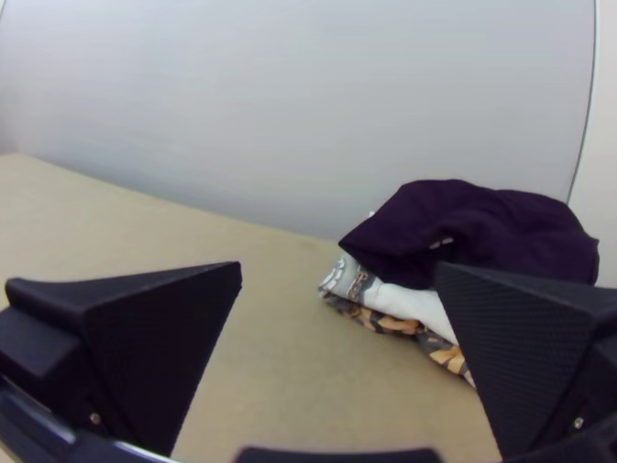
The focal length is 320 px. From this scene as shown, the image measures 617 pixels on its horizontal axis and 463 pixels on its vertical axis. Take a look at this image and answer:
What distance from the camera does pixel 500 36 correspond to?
46.8 centimetres

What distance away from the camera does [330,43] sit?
51.1 centimetres

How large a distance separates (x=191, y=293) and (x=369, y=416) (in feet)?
0.685

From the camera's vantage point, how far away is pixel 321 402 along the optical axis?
9.06 inches

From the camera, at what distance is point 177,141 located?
0.590m

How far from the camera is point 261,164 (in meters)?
0.594

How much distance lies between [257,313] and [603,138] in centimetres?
85.3

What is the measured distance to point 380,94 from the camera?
53.7 cm

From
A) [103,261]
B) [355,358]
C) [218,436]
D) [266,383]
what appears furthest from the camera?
[103,261]

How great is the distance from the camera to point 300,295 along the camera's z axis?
1.257 feet

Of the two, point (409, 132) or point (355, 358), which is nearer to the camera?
point (355, 358)

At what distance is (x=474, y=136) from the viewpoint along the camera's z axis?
0.546 m

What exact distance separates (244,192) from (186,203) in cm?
13.3

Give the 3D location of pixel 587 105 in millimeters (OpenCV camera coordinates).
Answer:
(669, -281, 488)

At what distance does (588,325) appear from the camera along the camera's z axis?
3.7 cm

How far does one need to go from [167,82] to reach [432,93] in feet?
1.764

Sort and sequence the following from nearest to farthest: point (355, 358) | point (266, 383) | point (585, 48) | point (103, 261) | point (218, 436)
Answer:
point (218, 436), point (266, 383), point (355, 358), point (103, 261), point (585, 48)

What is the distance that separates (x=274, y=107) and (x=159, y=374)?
1.840 feet

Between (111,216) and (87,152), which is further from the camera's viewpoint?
(87,152)

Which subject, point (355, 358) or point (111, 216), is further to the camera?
point (111, 216)

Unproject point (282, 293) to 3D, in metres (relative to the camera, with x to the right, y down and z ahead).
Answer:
(-0.032, 0.076, 0.379)

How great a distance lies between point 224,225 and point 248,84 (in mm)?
267

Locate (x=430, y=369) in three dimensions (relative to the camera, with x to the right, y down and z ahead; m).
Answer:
(0.118, 0.143, 0.281)
